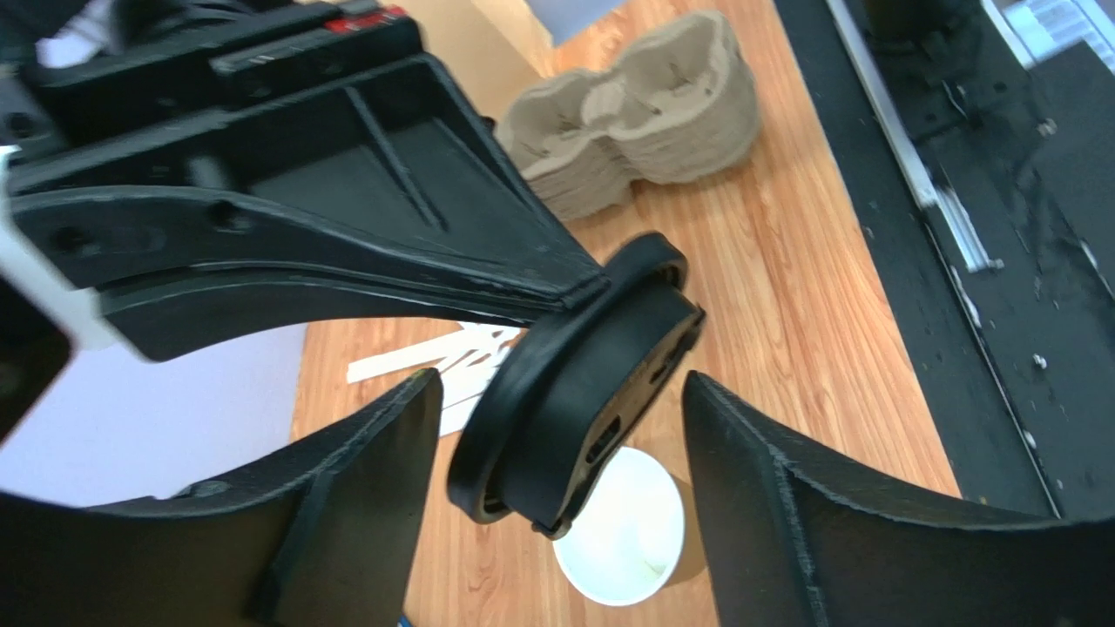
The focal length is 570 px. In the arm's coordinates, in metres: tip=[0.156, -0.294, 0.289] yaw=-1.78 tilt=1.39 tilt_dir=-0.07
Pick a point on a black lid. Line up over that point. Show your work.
Black lid: pixel (576, 392)
Spot straight below the gripper: (839, 513)
Error right in the picture ~ 0.023 m (measured in the arm's xy plane; from this camera angle, the point appears left of the landing spot)
Error up in the picture ~ -0.011 m (measured in the arm's xy plane; from this camera angle, the point appears above the landing spot)
Picture right, in the arm's axes = (cos(yaw), sin(yaw)) = (cos(-1.78), sin(-1.78)) = (-0.208, -0.978)
Picture up, in the arm's axes = (-sin(yaw), cos(yaw)) = (0.978, -0.208)
Move = error right * picture right + error up * picture up = 0.023 * (-0.208, -0.978) + (-0.011) * (0.978, -0.208) = (-0.016, -0.020) m
Goal = tip + move = (0.156, -0.294) + (-0.016, -0.020) = (0.140, -0.314) m
Length of the move = sqrt((-0.016)**2 + (-0.020)**2) = 0.026 m
Already lined up (within 0.02 m)? 0.026 >= 0.02, so no
